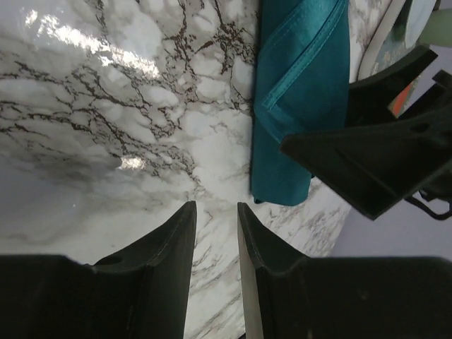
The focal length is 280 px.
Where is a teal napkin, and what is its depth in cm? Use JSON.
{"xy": [304, 60], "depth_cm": 18.1}
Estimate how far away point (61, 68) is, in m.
0.110
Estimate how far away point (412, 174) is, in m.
0.170
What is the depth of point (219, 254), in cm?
28.1
